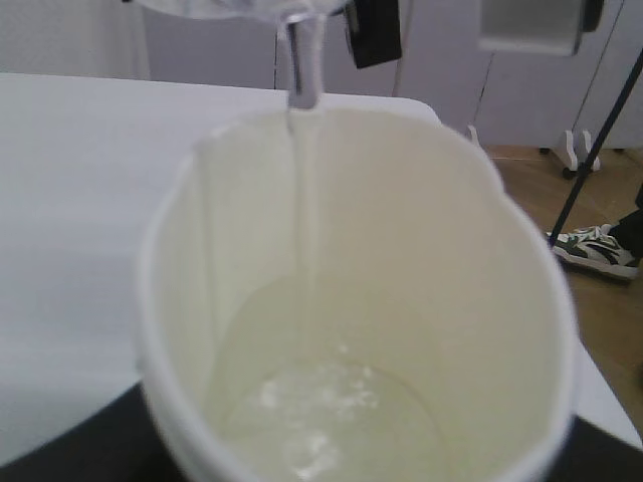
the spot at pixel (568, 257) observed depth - 1.47 meters
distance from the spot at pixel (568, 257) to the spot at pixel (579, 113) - 0.81 meters
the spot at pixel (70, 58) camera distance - 1.04 meters
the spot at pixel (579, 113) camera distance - 1.99 meters
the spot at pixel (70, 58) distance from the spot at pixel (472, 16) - 1.27 meters
